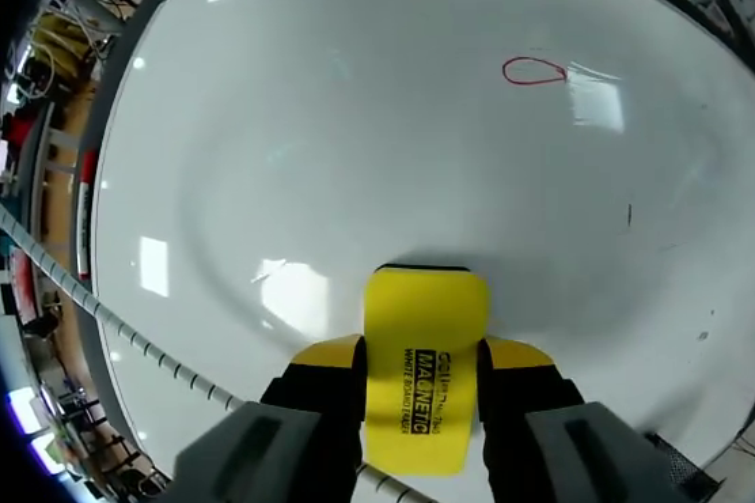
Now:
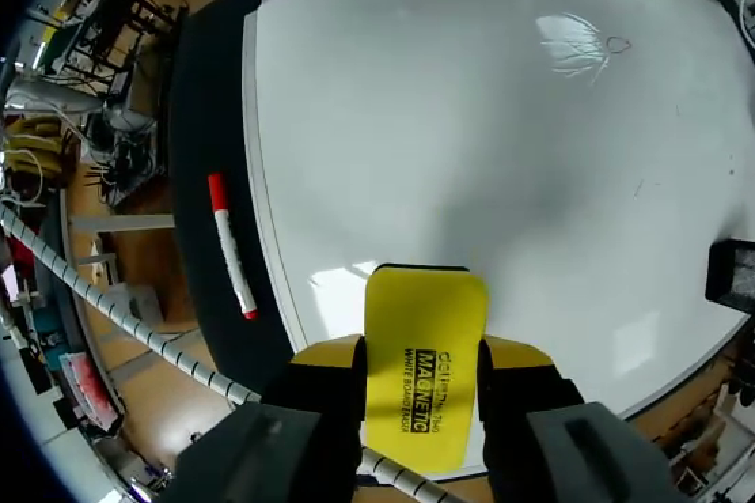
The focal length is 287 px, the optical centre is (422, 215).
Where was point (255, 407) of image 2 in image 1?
on the gripper
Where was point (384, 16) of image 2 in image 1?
[217, 20]
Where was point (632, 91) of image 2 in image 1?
[520, 159]
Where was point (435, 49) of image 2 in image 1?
[226, 63]
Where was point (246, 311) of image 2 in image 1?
[80, 273]
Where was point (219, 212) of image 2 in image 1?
[82, 185]
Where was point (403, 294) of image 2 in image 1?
moved
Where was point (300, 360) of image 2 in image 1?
on the gripper
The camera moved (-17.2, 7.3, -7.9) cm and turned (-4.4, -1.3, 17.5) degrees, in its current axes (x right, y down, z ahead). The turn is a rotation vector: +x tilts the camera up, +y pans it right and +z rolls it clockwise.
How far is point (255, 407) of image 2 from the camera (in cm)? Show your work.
Same point in image 1: it moves with the camera, so can't triangulate
Estimated depth ≈ 4.9 cm
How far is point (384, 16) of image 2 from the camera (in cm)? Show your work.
Same point in image 1: (217, 20)
Lens distortion: too large to triangulate
Estimated depth ≈ 22.0 cm
